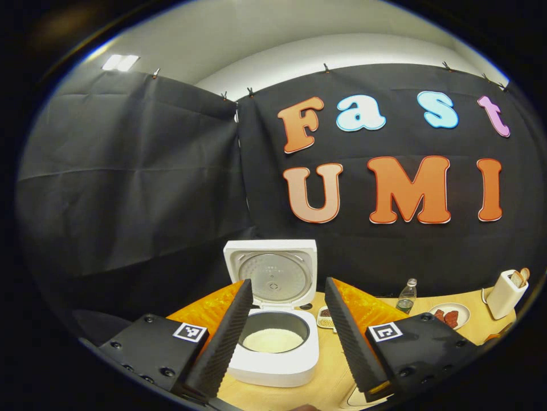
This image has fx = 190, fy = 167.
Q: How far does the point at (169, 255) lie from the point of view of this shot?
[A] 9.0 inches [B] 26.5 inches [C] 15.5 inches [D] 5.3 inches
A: B
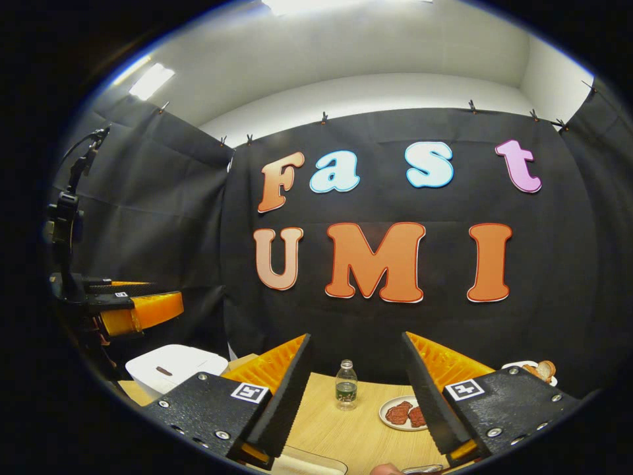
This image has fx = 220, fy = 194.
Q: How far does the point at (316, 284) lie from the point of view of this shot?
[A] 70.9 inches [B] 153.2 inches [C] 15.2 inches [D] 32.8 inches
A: D
